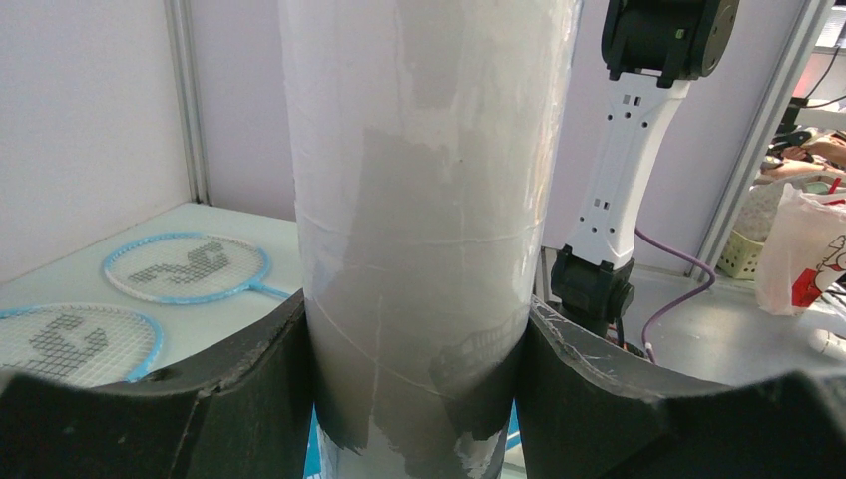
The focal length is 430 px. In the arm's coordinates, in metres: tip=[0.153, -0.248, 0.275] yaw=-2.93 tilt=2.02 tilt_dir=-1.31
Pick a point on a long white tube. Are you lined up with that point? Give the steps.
Long white tube: at (427, 80)
Where the gripper would land, going straight down: below the image
Error right in the image ~ -0.003 m
Error up in the image ~ -0.058 m (measured in the arm's xy plane; from this camera angle, the point appears above the landing spot)
Image right, in the arm's axes = (cos(yaw), sin(yaw)) = (cos(-2.93), sin(-2.93)) = (-0.978, -0.210)
Image up, in the arm's axes = (-sin(yaw), cos(yaw)) = (0.210, -0.978)
Move = error right * image right + error up * image up = -0.003 * (-0.978, -0.210) + (-0.058) * (0.210, -0.978) = (-0.009, 0.057) m
Goal = tip + move = (0.153, -0.248) + (-0.009, 0.057) = (0.144, -0.191) m
Distance to move = sqrt((-0.009)**2 + 0.057**2) = 0.058 m
Lined up (within 0.02 m)? 0.058 >= 0.02, so no
